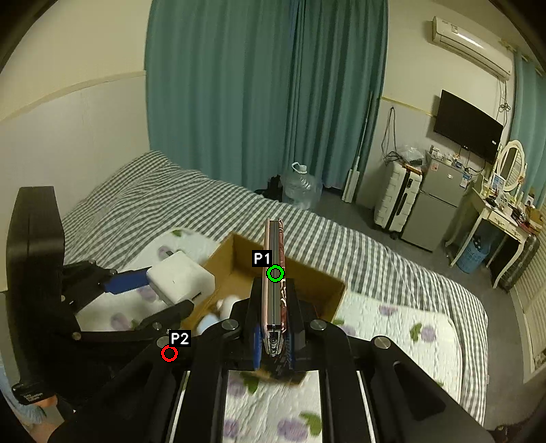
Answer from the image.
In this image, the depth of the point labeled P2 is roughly six centimetres.
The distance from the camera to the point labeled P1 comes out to ten centimetres.
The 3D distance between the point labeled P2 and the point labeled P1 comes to six centimetres.
